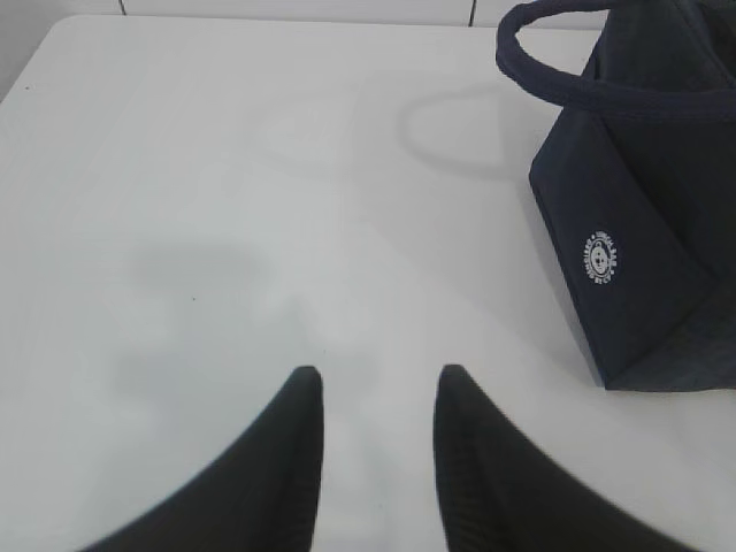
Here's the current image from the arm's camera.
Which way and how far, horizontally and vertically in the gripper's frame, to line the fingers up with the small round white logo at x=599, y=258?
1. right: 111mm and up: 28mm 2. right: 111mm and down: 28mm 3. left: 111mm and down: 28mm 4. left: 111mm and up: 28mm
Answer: 2
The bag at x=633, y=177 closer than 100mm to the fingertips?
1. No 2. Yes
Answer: 1
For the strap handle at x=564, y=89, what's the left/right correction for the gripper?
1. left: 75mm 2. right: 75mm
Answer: 2
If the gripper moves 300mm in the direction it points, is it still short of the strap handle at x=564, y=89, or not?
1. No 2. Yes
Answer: 1
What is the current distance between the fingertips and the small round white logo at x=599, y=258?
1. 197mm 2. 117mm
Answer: 1
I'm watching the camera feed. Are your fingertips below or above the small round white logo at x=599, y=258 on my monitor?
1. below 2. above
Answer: 1
